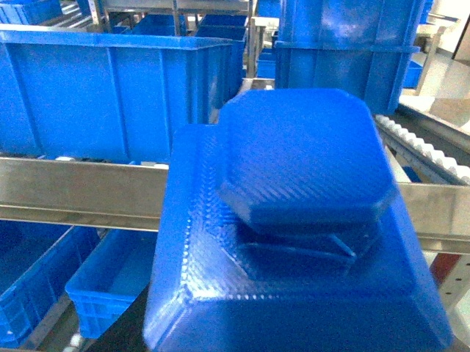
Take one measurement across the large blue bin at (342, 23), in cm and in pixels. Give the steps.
True size ~ 31.4 cm
Edge pixels: (280, 23), (418, 23)
Apparent size = 418 - 280 = 138 px
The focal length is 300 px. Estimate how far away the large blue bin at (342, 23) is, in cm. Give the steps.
Distance = focal length * true size / apparent size = 300 * 31.4 / 138 = 68.3 cm
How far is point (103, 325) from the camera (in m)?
0.712
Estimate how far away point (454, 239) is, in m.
0.387
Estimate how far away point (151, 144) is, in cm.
41.6
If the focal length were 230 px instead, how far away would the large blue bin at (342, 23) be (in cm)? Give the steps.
Distance = focal length * true size / apparent size = 230 * 31.4 / 138 = 52.3 cm
